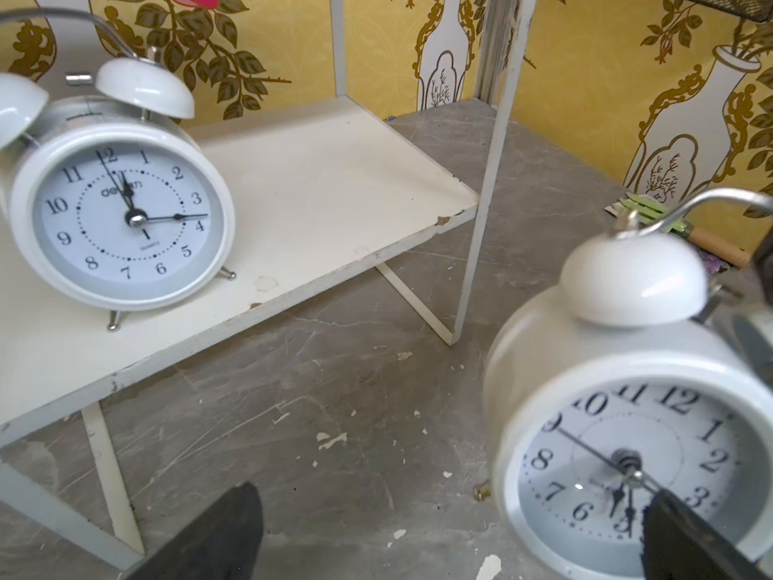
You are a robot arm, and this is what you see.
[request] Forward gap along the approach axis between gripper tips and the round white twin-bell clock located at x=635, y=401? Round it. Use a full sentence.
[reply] Along where the gripper points, the separation between its tips and the round white twin-bell clock located at x=635, y=401 is 2cm.
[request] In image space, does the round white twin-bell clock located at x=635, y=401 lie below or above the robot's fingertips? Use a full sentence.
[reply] In the photo, the round white twin-bell clock located at x=635, y=401 is above the robot's fingertips.
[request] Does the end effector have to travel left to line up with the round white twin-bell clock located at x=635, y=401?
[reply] No.
